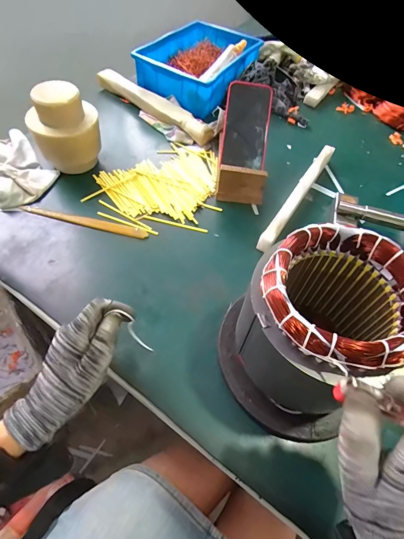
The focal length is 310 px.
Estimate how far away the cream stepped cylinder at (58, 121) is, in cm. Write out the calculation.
Edge pixels: (62, 80), (63, 173)
True size across the view ≈ 15.7 cm
Size in the image = √((63 − 62)² + (173 − 80)²) = 93 px
Distance from the camera = focal length × true size ÷ size in the image = 310 × 15.7 ÷ 93 = 52.3 cm
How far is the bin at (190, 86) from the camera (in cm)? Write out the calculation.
Edge pixels: (132, 50), (222, 100)
True size across the view ≈ 25.1 cm
Size in the image = √((222 − 132)² + (100 − 50)²) = 103 px
Distance from the camera = focal length × true size ÷ size in the image = 310 × 25.1 ÷ 103 = 75.5 cm
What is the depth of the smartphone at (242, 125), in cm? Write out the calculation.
Edge pixels: (252, 83), (240, 168)
True size across the view ≈ 15.7 cm
Size in the image = √((252 − 240)² + (168 − 83)²) = 86 px
Distance from the camera = focal length × true size ÷ size in the image = 310 × 15.7 ÷ 86 = 56.6 cm
